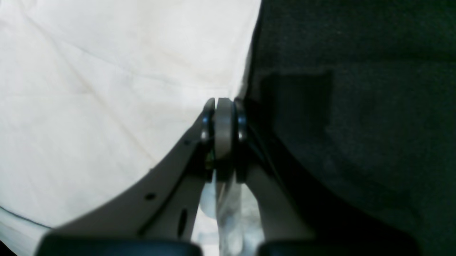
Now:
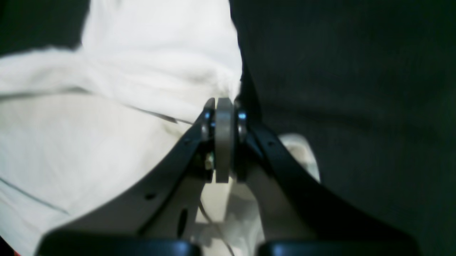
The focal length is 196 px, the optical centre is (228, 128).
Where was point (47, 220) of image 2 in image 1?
hidden
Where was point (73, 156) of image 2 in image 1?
[61, 177]
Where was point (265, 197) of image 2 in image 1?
on the gripper
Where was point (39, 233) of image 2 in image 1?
hidden
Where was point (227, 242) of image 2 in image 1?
hidden
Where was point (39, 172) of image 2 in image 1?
[35, 199]
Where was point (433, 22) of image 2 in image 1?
out of view
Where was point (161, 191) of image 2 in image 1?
on the gripper
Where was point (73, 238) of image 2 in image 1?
on the gripper
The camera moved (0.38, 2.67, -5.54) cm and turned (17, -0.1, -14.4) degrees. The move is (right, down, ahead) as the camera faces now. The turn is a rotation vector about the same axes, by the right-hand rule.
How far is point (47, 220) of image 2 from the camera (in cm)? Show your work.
In image 1: hidden, so can't triangulate
Depth ≈ 23.1 cm
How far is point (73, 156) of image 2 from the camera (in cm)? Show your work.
In image 1: (61, 177)
Lens distortion: small
With the camera's turn undone = (61, 177) rotated by (-17, 0.1, 14.4) degrees = (31, 195)
Disparity in x = 31 − 73 = -42 px
Pixels from centre = 31 − 228 = -197 px
Depth = (focal length × move right − pixels from centre × move ahead) ÷ disparity = (196 × 0.38 − (-197) × (-5.54)) ÷ (-42) = (74.48 − 1091.38) ÷ (-42) = -1016.9 ÷ (-42) = 24.2 cm
